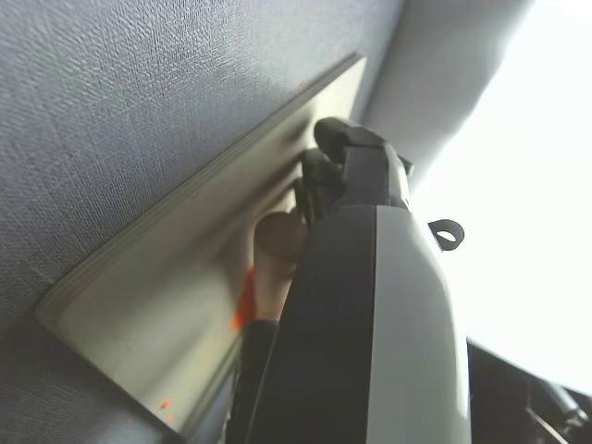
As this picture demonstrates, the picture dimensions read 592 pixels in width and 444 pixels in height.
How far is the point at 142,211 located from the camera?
0.093m

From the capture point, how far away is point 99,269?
8.3cm

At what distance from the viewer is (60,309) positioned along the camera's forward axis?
7.5 centimetres
